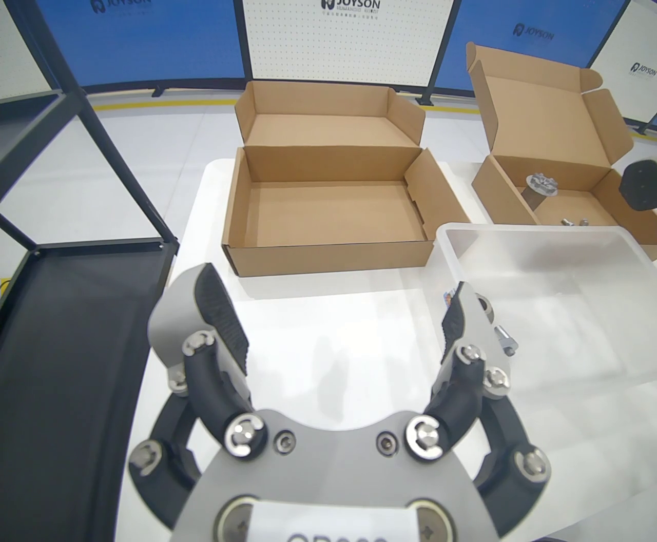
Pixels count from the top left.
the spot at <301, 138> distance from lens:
44.1 centimeters
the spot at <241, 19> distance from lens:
134.6 centimeters
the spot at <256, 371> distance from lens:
26.6 centimeters
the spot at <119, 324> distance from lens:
40.5 centimeters
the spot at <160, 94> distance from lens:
160.6 centimeters
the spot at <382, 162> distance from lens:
43.9 centimeters
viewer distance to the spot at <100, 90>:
147.9 centimeters
